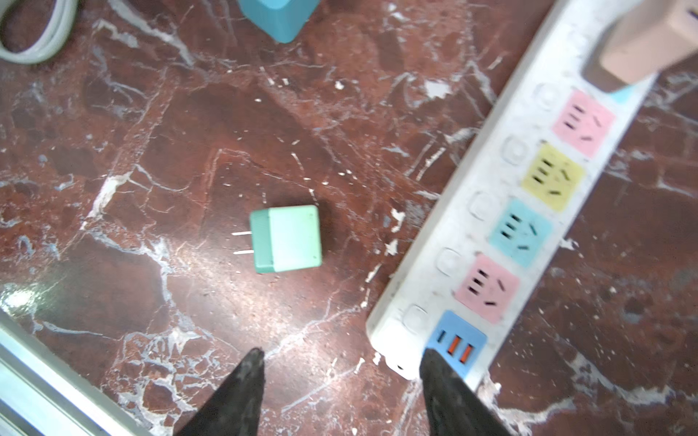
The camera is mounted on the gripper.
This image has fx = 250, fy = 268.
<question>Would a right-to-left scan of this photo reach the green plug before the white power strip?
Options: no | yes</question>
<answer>no</answer>
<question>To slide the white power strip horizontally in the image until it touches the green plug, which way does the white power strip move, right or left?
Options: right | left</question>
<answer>left</answer>
